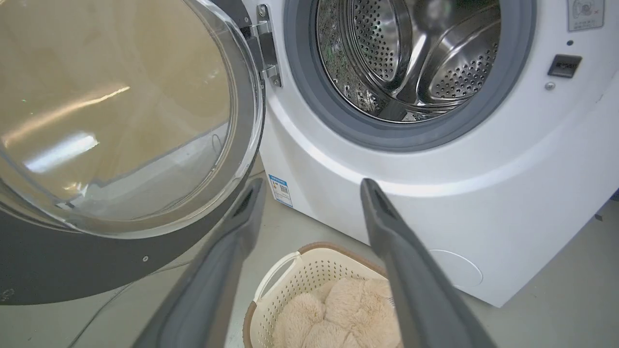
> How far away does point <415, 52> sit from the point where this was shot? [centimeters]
63.6
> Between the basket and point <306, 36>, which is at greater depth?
basket
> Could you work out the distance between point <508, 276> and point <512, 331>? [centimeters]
15.8
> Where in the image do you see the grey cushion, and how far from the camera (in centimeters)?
not in the image
